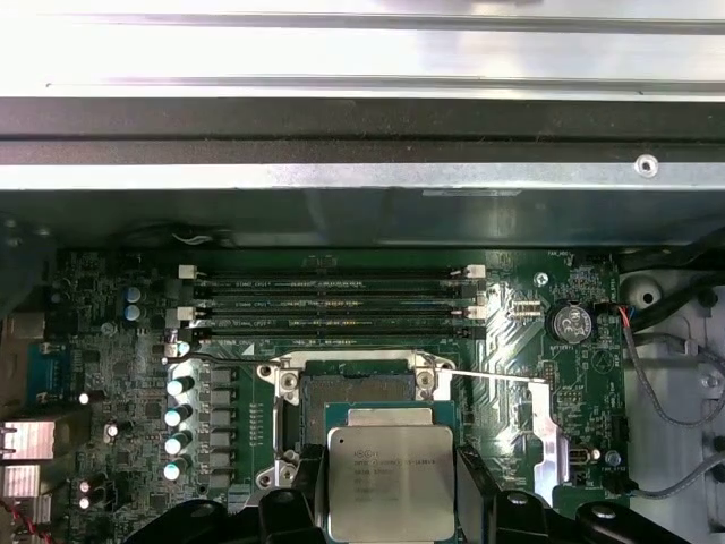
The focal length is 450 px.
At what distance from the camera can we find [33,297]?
0.695 feet

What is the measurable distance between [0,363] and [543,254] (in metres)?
0.271

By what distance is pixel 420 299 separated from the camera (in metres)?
0.236

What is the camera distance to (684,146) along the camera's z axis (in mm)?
92

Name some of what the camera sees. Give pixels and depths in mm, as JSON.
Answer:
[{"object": "cpu", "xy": [390, 460], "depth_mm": 144}]

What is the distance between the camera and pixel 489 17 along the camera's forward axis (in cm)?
27.4

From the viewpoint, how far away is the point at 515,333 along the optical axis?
238 mm

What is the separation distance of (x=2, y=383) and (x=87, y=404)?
0.038 metres

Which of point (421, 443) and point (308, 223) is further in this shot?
point (308, 223)

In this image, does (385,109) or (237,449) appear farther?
(237,449)

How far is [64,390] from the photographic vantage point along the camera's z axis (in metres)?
0.227

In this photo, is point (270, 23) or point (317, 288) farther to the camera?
point (270, 23)

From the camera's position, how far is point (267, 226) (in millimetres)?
204

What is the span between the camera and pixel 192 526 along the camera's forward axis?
9.5 centimetres

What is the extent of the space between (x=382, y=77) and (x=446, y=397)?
0.621 ft

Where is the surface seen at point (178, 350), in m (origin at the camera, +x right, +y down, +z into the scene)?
(-0.095, 0.038, 0.229)

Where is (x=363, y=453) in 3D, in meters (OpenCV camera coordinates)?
(0.000, 0.057, 0.145)

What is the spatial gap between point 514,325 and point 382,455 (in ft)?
0.406
